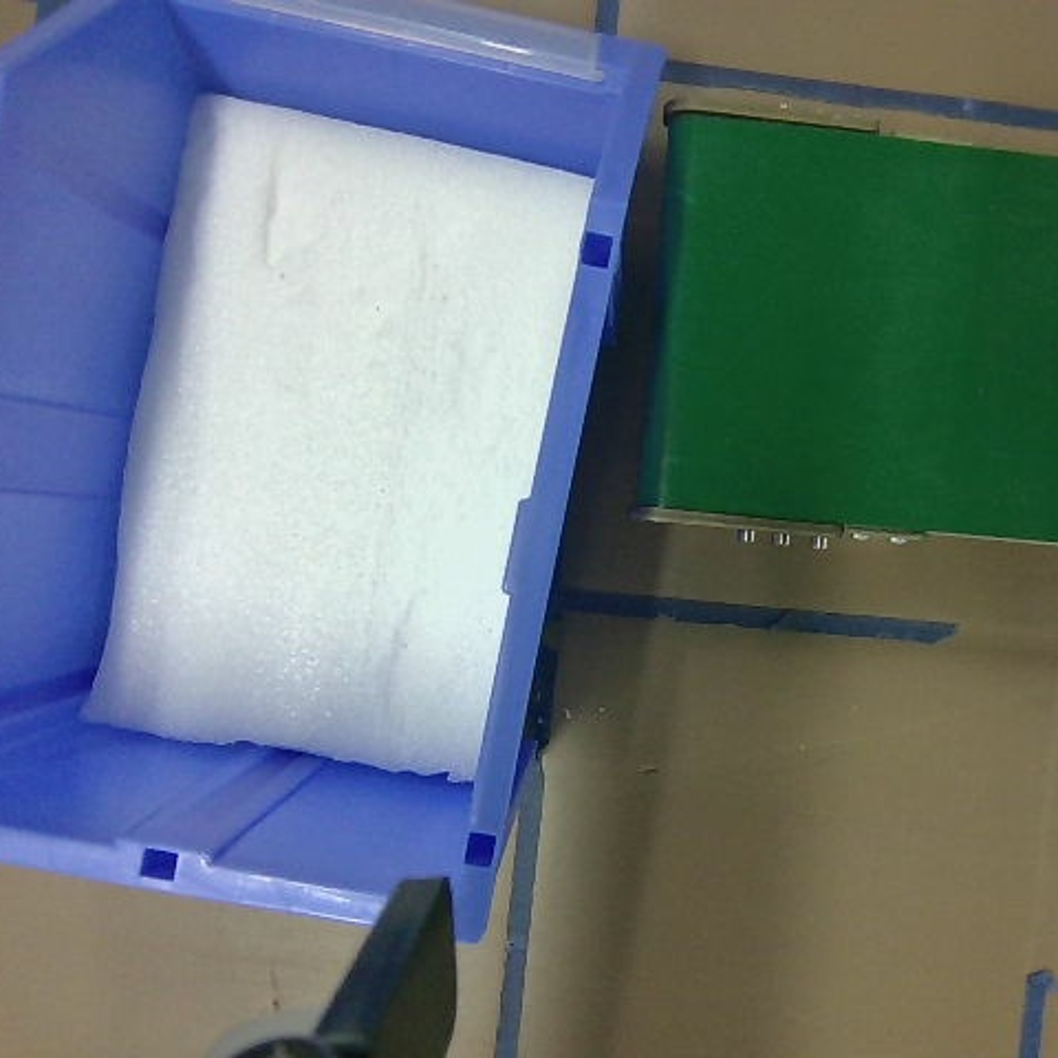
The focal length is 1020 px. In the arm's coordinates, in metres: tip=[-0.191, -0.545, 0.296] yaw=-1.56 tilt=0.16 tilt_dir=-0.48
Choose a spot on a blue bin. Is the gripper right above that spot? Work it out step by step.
Blue bin: pixel (78, 111)
Going straight down, the gripper lands at: (661, 682)
Offset right in the image ≈ -0.199 m
Offset up in the image ≈ 0.210 m
Image right, in the arm's axes = (cos(yaw), sin(yaw)) = (cos(-1.56), sin(-1.56)) = (0.011, -1.000)
Image up, in the arm's axes = (-sin(yaw), cos(yaw)) = (1.000, 0.011)
Move = offset right × image right + offset up × image up = -0.199 × (0.011, -1.000) + 0.210 × (1.000, 0.011) = (0.208, 0.201) m
New position = tip + move = (-0.191, -0.545) + (0.208, 0.201) = (0.017, -0.344) m
Distance to move = √(0.208² + 0.201²) = 0.289 m
Lined up (within 0.02 m)? 0.289 ≥ 0.02, so no
